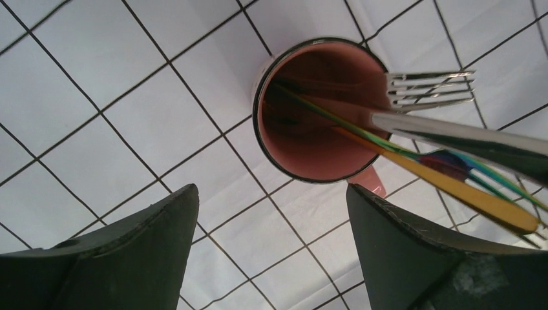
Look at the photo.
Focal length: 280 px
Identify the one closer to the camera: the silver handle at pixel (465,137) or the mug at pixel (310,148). The silver handle.
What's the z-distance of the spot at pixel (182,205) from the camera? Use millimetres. 122 mm.
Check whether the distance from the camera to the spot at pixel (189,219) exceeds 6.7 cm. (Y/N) Y.
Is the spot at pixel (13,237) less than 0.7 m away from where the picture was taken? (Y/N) Y.
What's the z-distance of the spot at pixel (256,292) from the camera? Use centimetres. 34.8 cm.
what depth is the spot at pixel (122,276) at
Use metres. 0.074 m.
